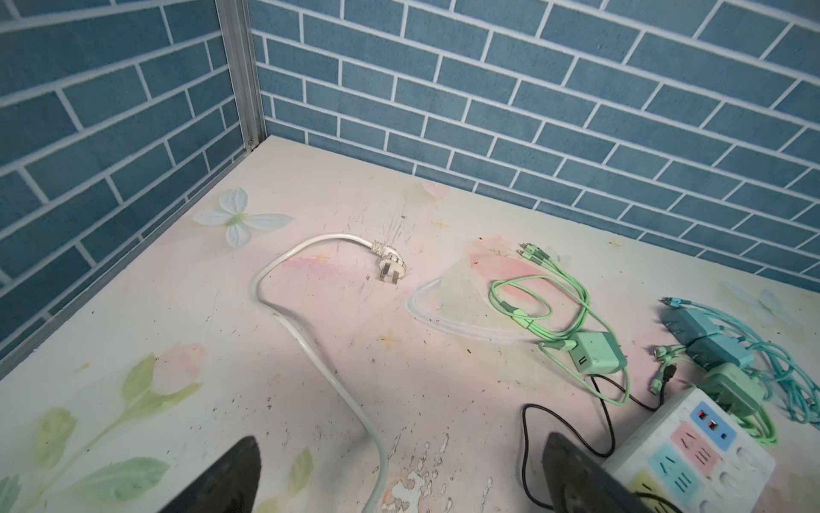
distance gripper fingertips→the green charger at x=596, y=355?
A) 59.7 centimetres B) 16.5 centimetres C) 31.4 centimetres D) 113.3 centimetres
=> C
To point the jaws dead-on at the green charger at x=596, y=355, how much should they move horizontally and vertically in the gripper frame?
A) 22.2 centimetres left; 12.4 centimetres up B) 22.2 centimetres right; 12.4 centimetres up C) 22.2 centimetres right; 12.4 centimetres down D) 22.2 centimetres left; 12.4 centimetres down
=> C
